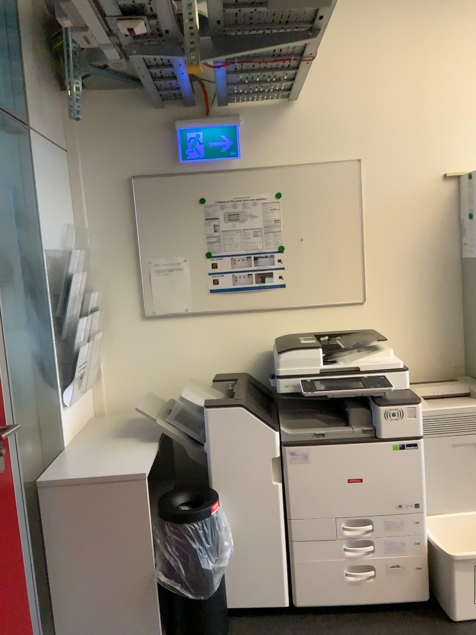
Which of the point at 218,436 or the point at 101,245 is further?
the point at 101,245

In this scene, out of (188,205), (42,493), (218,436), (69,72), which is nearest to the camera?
(42,493)

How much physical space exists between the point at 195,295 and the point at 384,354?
102 cm

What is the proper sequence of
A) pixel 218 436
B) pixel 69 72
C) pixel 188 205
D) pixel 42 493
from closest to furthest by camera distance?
pixel 42 493 → pixel 218 436 → pixel 69 72 → pixel 188 205

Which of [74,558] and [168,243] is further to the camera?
[168,243]

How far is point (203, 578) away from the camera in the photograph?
6.70 feet

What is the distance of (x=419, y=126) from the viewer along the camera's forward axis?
2.75 m

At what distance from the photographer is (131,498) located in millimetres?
2029

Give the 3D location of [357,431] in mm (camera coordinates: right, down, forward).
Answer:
(508, 512, 2232)

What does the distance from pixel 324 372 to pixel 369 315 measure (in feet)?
2.16

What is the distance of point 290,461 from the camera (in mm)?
2229

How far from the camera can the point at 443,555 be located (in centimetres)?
219

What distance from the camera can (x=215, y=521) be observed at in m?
2.09

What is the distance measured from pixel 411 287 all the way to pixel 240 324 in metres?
0.94

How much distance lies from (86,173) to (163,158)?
412mm

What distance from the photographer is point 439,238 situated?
2.81 metres

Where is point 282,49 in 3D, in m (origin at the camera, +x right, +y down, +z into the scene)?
(0.17, -0.97, 1.97)

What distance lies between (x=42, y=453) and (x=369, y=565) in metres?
1.47

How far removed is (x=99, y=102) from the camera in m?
2.74

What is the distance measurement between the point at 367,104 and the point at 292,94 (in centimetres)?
44

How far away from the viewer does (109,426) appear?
104 inches

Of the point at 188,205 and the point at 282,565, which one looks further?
the point at 188,205

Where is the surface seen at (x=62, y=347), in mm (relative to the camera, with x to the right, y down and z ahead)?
(-794, 167, 2395)
